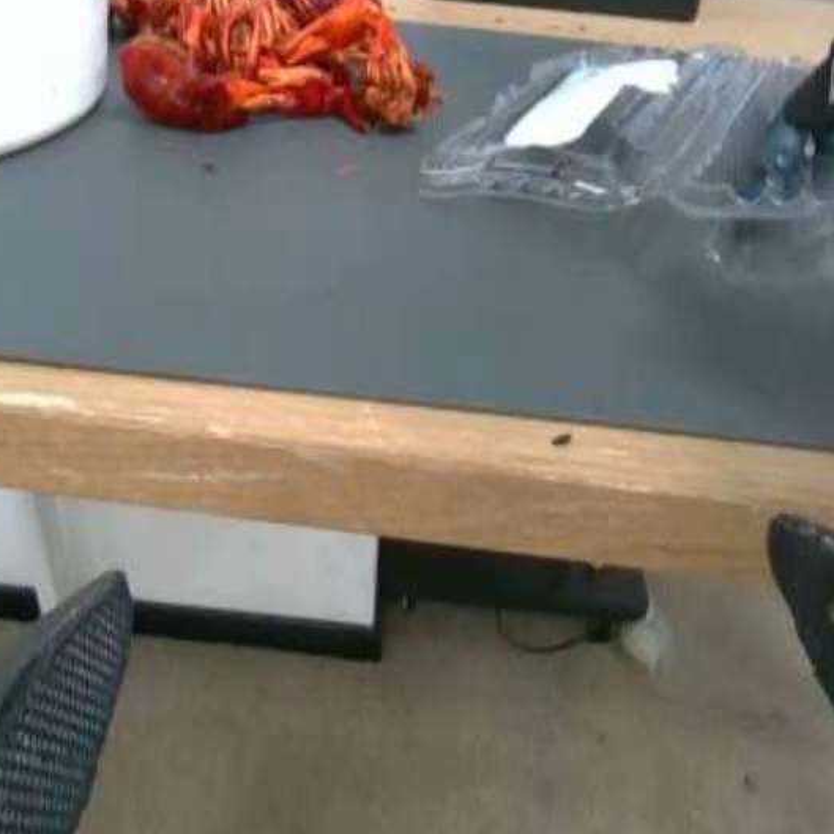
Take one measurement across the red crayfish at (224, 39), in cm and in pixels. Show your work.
Actual span ≈ 12.7 cm
Endpoints: (131, 39), (399, 39)
Apparent span = 399 - 131 = 268 px
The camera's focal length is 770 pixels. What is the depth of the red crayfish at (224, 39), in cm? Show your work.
Distance from the camera = focal length × actual span / apparent span = 770 × 12.7 / 268 = 36.5 cm
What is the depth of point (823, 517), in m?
0.205
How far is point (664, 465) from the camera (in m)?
0.210
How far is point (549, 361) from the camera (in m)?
0.240
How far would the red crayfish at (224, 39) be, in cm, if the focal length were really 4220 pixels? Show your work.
Distance from the camera = focal length × actual span / apparent span = 4220 × 12.7 / 268 = 200.0 cm
